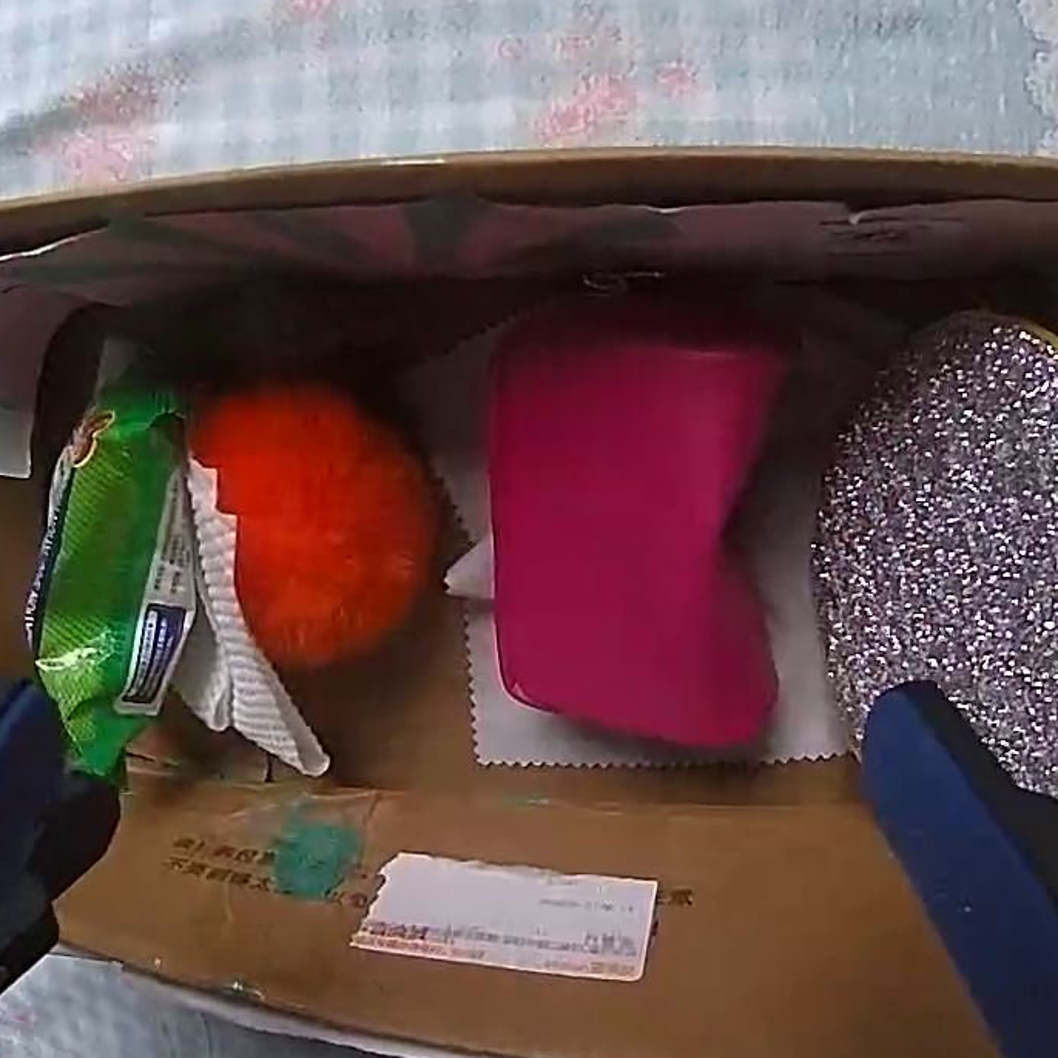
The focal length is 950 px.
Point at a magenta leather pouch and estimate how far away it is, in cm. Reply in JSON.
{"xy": [628, 417], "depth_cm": 18.9}
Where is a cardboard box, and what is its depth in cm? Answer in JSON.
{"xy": [791, 946], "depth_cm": 17.5}
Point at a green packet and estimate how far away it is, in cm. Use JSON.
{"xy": [114, 583], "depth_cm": 23.4}
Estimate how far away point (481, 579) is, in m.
0.247
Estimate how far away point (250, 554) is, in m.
0.211
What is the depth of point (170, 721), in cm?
29.4
